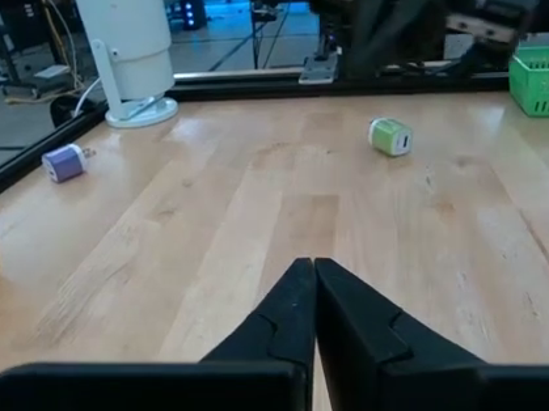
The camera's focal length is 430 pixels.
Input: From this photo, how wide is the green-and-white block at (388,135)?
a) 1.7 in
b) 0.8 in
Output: a
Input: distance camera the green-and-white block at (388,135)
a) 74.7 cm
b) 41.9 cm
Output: b
